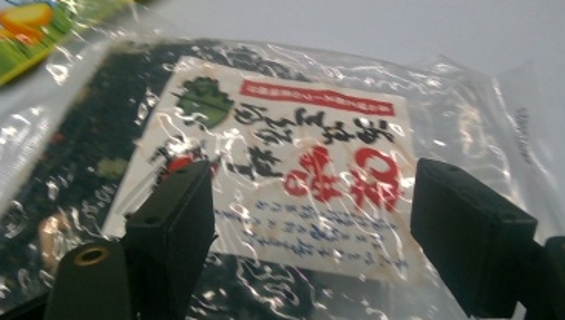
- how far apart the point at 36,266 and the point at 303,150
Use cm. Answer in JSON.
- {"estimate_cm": 11.1}
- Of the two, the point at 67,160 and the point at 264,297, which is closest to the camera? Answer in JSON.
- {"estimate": "point at 264,297"}
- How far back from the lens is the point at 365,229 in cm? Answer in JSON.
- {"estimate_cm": 12.7}
